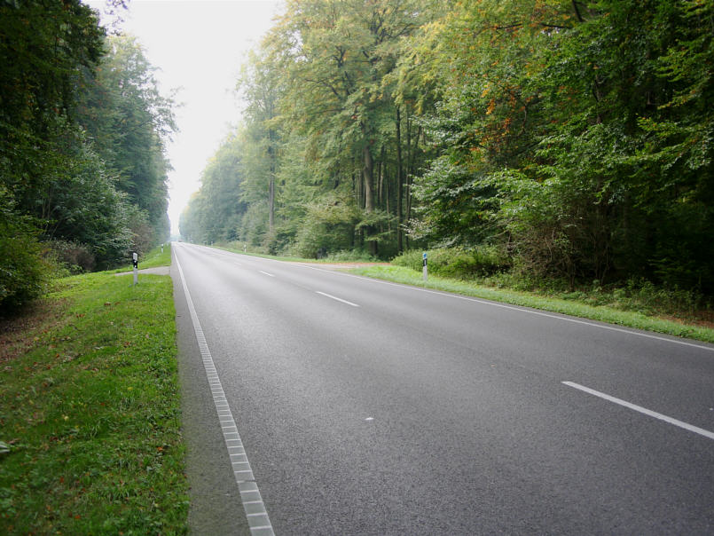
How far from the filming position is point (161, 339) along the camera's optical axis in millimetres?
6231

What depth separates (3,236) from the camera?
24.2 ft

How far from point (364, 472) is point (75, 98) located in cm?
794

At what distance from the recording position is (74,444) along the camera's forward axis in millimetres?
3131

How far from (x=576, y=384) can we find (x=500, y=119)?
13.5m

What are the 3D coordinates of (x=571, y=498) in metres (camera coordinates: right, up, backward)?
(1.39, -1.49, -2.63)

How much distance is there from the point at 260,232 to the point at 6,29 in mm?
49091

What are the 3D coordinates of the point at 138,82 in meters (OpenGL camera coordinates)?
(-18.49, 15.73, -33.19)

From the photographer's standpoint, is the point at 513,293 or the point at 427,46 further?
the point at 427,46

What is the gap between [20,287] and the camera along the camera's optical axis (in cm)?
883

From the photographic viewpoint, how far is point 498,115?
1569cm

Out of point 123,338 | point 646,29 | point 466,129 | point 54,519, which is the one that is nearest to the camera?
point 54,519

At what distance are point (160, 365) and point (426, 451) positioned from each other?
3.61 m

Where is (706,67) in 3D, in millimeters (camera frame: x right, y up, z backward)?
(7811, 4500, -9175)

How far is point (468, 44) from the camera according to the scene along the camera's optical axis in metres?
15.2

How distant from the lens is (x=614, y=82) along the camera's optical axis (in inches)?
468

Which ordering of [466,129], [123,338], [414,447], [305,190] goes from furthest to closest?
[305,190]
[466,129]
[123,338]
[414,447]

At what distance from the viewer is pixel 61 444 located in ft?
10.4

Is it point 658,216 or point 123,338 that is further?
point 658,216

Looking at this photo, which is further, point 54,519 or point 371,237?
point 371,237

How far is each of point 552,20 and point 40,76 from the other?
15.1 meters

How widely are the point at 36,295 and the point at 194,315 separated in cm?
442

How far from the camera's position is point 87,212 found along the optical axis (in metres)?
20.1
